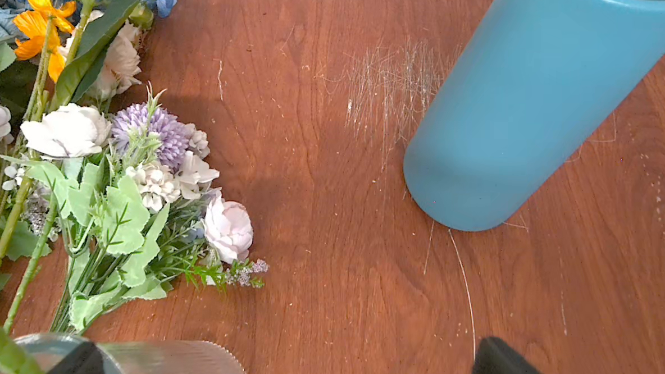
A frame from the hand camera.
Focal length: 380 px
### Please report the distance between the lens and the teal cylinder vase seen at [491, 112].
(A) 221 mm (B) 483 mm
A

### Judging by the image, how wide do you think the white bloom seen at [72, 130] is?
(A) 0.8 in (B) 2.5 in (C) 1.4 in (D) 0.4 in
C

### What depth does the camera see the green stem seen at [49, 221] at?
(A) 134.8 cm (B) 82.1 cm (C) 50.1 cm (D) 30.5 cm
D

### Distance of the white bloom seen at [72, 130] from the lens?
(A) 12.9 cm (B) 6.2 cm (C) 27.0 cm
C

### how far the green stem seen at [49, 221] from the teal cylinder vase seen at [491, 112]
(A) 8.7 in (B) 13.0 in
B

